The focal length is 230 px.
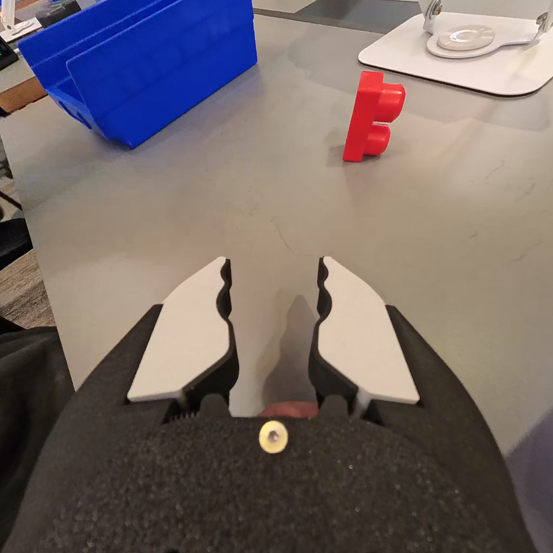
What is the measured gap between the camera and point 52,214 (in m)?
0.293

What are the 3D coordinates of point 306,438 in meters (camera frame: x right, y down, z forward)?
(0.006, 0.034, 0.049)

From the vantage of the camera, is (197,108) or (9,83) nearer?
(197,108)

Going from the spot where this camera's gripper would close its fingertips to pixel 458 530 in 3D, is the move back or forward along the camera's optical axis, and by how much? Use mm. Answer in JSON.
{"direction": "back", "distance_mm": 105}

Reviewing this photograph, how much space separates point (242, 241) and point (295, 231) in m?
0.051

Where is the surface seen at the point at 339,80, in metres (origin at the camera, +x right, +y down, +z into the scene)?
(0.088, -0.274, 0.324)

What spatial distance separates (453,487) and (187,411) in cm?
6.1

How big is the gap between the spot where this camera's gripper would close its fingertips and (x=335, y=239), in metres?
0.080

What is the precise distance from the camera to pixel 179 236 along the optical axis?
0.236m

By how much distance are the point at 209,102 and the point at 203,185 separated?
0.625ft

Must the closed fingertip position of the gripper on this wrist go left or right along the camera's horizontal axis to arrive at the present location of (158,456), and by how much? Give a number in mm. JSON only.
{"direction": "left", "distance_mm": 23}

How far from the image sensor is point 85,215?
28.0 centimetres

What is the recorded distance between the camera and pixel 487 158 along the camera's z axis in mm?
213

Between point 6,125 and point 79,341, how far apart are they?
1.908ft

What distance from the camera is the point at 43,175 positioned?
344mm

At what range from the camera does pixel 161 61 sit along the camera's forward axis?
29.6 centimetres

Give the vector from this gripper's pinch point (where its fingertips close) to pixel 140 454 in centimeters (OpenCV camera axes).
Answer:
(-2.7, 4.5, -9.7)

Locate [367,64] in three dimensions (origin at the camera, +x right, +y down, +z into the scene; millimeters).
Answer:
(128, -297, 325)

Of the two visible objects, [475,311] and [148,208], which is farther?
[148,208]

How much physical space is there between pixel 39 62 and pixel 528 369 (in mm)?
667

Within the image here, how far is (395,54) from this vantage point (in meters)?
0.323

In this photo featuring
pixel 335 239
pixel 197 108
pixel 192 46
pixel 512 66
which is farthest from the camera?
pixel 197 108

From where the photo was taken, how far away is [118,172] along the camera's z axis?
0.313 metres

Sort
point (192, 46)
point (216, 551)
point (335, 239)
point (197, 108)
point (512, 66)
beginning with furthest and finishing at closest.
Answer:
point (197, 108) → point (192, 46) → point (512, 66) → point (335, 239) → point (216, 551)

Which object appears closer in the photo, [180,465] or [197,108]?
[180,465]

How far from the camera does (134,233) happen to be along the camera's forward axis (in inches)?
9.85

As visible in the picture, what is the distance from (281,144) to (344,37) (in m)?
0.281
